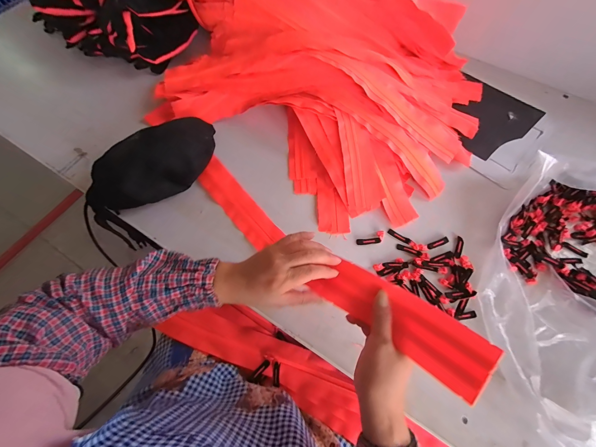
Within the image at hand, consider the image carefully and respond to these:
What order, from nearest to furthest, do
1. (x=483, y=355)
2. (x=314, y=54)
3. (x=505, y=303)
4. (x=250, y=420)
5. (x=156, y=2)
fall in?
(x=483, y=355) → (x=250, y=420) → (x=505, y=303) → (x=314, y=54) → (x=156, y=2)

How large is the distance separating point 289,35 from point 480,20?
612mm

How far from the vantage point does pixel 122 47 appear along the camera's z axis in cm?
63.0

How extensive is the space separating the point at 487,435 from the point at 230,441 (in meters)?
0.384

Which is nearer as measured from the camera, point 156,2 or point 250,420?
point 250,420

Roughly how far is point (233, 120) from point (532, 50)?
83.7 cm

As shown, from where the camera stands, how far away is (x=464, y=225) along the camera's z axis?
527 millimetres

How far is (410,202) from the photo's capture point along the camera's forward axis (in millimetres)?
534

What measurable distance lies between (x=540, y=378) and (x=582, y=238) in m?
0.293

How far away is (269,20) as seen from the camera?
0.550 metres

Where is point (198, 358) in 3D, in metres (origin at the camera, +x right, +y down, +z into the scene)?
(-0.174, 0.238, 0.449)

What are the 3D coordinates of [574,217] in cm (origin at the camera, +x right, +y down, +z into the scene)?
(56.8, -1.3, 52.2)

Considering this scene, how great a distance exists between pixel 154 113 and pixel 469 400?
0.773m

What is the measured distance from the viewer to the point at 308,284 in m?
0.347

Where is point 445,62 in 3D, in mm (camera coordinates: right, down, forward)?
(402, -437, 692)

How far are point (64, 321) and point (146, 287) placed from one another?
0.079 metres

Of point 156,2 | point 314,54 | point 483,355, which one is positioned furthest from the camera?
point 156,2

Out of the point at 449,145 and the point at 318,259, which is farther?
the point at 449,145

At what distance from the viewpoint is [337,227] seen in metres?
0.516

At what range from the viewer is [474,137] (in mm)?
592

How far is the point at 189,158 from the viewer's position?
520 millimetres

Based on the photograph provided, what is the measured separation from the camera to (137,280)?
319 mm

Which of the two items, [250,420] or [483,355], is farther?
[250,420]
